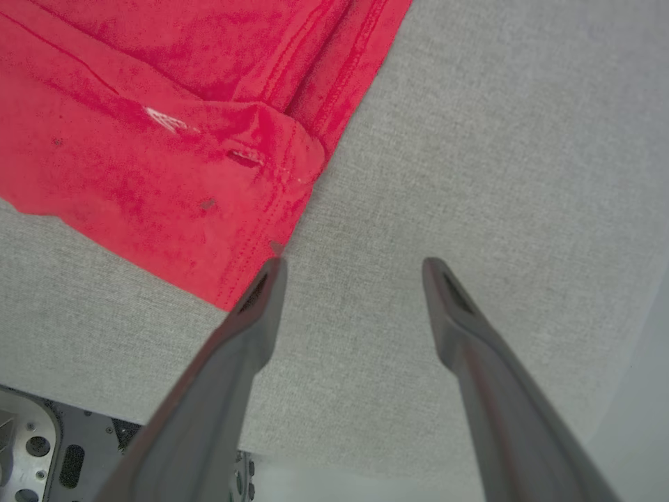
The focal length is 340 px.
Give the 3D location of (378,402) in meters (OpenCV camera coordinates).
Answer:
(0.027, 0.093, 0.210)

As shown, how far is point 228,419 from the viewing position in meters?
0.07

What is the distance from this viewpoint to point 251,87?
0.16 m

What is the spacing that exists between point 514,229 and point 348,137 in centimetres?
11.2

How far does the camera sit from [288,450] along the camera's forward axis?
21.1 cm

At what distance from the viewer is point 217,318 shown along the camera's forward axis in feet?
0.63

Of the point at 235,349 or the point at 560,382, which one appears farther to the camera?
the point at 560,382

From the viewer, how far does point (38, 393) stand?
0.19 metres

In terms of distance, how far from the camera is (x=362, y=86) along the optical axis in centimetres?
17.5

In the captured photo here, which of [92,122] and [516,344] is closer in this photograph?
[92,122]

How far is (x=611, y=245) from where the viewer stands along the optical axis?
210mm

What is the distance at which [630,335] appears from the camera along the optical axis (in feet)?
0.73

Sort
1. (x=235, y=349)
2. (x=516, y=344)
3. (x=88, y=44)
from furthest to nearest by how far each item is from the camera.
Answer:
(x=516, y=344) → (x=88, y=44) → (x=235, y=349)

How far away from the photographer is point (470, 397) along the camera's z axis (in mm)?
72

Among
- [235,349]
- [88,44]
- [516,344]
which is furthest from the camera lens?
[516,344]

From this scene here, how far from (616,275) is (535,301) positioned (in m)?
0.06

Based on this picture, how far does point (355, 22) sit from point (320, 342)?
17.2cm

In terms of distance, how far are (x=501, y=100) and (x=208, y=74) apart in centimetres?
15.7

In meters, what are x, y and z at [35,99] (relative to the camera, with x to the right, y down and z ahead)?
(-0.143, -0.072, 0.161)

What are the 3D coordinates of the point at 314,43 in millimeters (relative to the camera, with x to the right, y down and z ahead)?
(-10, -100, 163)

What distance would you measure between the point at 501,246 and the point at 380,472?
0.539 feet

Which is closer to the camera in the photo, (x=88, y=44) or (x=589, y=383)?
(x=88, y=44)

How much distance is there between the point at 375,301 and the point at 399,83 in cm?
12.0
